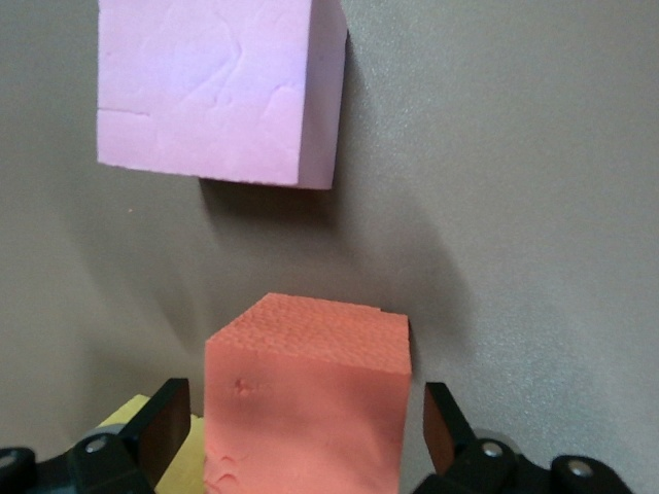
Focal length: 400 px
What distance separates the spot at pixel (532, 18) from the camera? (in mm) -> 143 mm
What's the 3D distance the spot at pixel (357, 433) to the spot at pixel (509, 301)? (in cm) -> 8.4 cm
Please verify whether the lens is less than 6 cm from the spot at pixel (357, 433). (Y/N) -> N
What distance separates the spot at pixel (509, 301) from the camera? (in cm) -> 15.7 cm
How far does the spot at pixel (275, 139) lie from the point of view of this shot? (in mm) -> 104 mm
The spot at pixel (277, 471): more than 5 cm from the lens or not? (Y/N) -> Y
